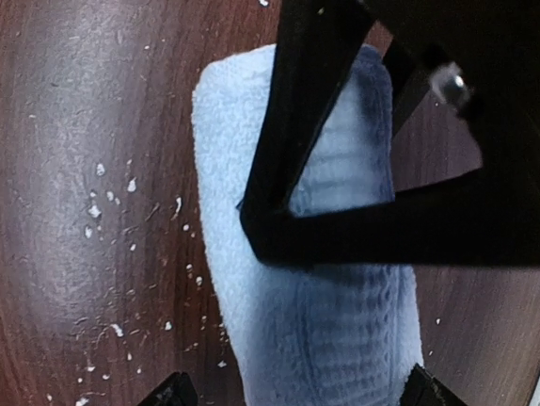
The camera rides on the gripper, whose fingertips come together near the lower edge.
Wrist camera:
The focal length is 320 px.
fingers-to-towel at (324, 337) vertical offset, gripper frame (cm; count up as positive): 3.1
